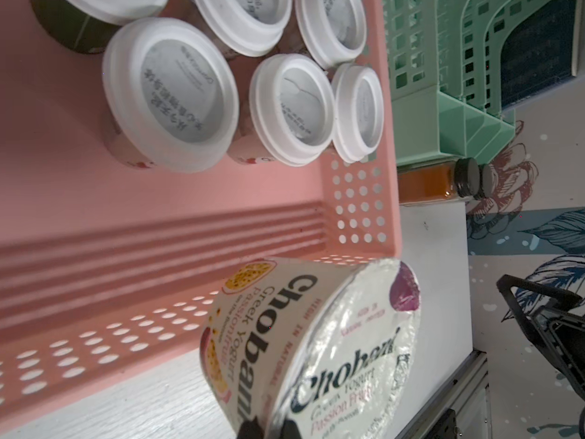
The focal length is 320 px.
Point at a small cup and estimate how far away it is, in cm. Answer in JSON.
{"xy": [285, 126], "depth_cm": 20.8}
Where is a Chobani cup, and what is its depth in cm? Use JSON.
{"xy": [307, 340], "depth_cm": 8.7}
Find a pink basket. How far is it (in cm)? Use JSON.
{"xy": [30, 267], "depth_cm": 18.6}
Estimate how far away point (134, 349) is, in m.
0.164
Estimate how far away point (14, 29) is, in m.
0.180
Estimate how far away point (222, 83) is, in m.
0.184
